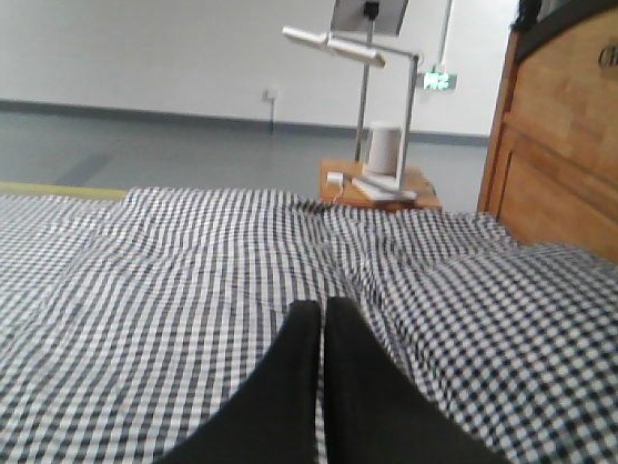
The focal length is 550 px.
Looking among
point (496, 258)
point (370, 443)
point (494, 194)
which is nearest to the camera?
point (370, 443)

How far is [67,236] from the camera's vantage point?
1335 mm

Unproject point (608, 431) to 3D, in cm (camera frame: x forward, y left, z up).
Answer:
(59.2, -31.9, -21.2)

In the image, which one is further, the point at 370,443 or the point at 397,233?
the point at 397,233

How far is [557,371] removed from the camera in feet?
2.179

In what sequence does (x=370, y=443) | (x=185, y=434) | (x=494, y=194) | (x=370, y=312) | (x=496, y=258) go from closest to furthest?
(x=370, y=443) → (x=185, y=434) → (x=496, y=258) → (x=370, y=312) → (x=494, y=194)

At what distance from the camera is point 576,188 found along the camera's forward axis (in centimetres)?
106.5

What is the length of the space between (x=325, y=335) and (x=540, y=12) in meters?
1.357

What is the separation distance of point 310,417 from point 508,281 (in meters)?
0.825

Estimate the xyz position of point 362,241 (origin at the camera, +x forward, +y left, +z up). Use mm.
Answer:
(1294, -127, -23)

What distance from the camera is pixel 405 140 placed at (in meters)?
1.760

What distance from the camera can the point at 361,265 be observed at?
1.165 metres

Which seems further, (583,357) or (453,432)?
(583,357)

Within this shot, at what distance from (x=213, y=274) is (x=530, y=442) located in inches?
23.65

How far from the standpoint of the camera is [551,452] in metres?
0.613

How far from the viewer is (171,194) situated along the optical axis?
4.761ft

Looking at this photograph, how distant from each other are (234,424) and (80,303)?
932 mm

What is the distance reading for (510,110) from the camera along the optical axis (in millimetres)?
1434

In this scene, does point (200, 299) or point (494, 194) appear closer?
point (200, 299)

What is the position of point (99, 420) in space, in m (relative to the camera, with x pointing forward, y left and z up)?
(0.659, 0.243, -0.218)

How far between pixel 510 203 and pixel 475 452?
1474mm

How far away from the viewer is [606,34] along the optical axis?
3.032 feet

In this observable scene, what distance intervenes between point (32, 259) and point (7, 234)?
6.57 inches
